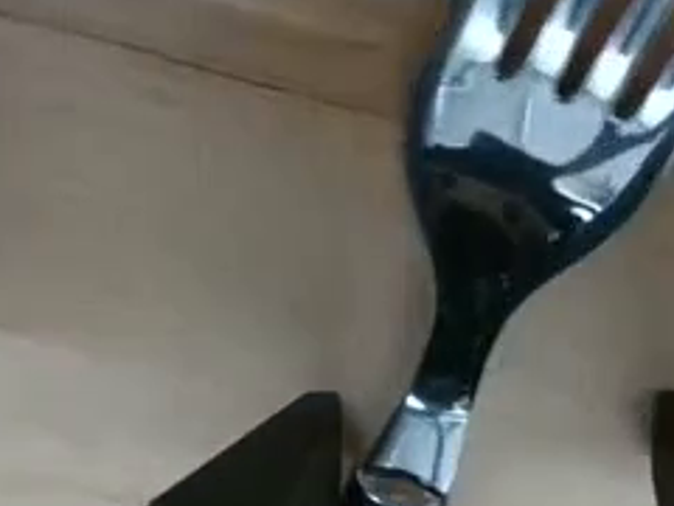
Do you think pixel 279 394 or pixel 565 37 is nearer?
pixel 565 37

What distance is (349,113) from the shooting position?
0.090 meters

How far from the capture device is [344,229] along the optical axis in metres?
0.096

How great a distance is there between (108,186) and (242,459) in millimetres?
32

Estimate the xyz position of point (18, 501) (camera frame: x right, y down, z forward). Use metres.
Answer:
(-0.040, 0.031, 0.118)

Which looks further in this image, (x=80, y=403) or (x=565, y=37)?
(x=80, y=403)

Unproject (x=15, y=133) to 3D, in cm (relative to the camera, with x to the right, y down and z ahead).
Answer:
(-3.2, -1.2, 9.6)

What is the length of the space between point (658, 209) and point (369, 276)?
1.22 inches

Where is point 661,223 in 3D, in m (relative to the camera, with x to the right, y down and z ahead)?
(0.033, -0.003, 0.091)

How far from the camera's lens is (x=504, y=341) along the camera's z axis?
9.9cm

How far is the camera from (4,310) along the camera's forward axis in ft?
0.346

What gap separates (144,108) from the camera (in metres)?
0.093

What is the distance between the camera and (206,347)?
10.5 centimetres

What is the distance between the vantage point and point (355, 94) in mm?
89

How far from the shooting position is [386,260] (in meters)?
0.097

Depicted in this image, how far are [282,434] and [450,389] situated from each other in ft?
0.064

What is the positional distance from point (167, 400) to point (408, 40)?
51 millimetres

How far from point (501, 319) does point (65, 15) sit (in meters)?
0.052

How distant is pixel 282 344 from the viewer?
0.338 feet

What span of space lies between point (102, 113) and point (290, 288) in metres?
0.026
